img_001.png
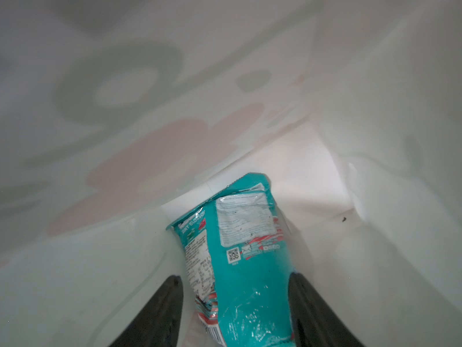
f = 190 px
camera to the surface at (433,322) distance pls 144 mm
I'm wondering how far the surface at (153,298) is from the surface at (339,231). 191 mm
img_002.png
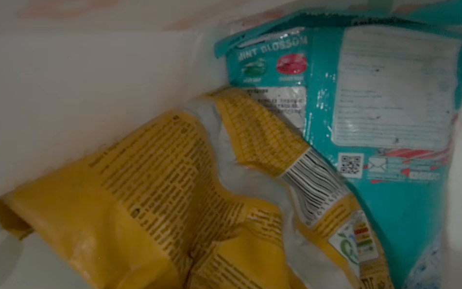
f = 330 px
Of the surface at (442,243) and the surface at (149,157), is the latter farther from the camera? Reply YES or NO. NO
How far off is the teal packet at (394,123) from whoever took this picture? 191 mm
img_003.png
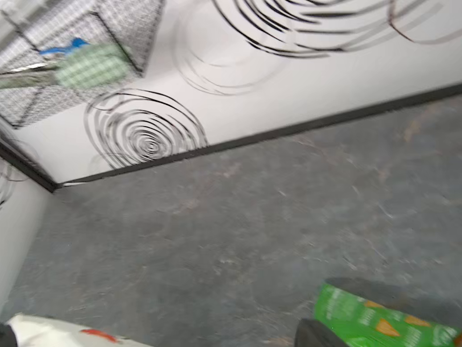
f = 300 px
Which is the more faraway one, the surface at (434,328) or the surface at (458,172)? the surface at (458,172)
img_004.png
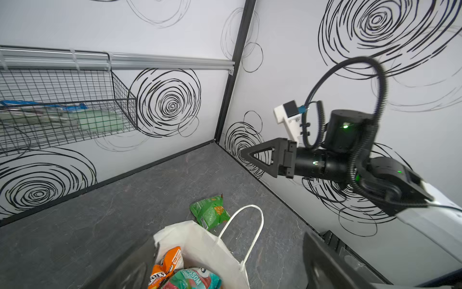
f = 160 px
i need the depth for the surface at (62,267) 416 mm
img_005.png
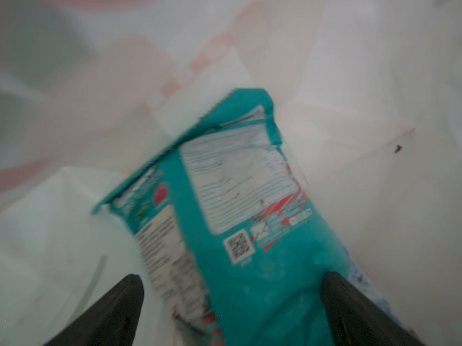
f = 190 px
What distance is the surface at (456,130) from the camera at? 107 mm
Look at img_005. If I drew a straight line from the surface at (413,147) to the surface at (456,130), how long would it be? 20 mm
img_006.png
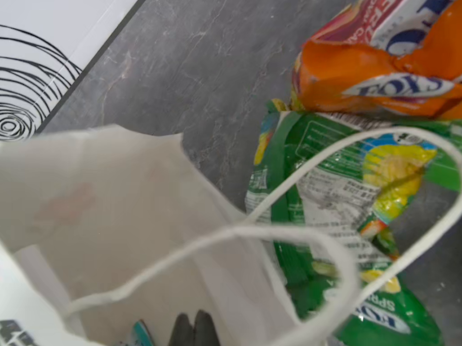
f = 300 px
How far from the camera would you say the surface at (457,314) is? 202 mm
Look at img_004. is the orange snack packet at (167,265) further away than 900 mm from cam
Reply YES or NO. NO
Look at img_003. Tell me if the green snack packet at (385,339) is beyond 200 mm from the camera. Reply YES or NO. YES
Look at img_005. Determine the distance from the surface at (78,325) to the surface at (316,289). 96 mm
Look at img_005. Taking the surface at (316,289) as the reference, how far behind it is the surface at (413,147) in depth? 21 mm
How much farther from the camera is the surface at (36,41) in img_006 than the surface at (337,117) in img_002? 190 mm
